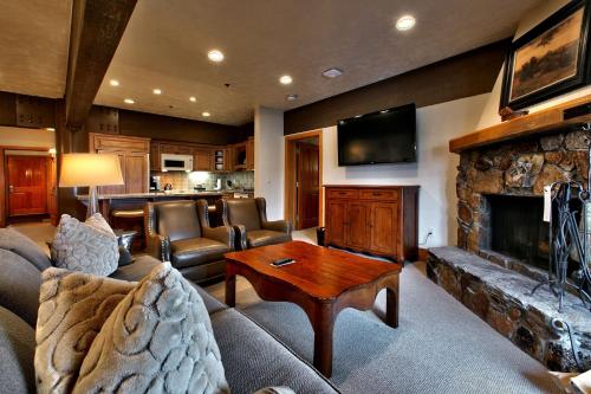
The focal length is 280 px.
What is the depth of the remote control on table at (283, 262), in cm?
218.7
